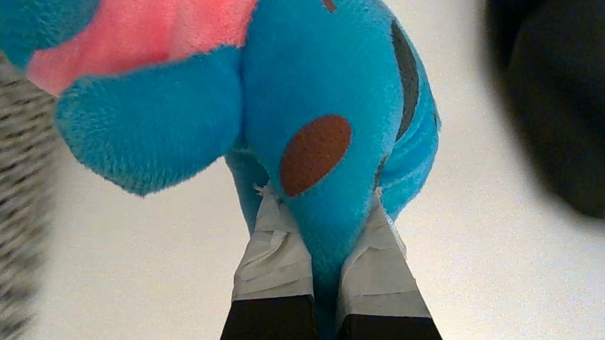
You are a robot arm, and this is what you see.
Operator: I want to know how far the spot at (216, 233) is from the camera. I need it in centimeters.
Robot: Somewhere near 32.0 cm.
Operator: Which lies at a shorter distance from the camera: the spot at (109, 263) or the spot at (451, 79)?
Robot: The closer one is the spot at (109, 263).
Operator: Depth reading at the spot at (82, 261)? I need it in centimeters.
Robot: It's 28.6 cm away.
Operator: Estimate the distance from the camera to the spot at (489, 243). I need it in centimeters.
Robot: The spot at (489, 243) sits about 38.0 cm away.
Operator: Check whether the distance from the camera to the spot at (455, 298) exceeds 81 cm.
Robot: No
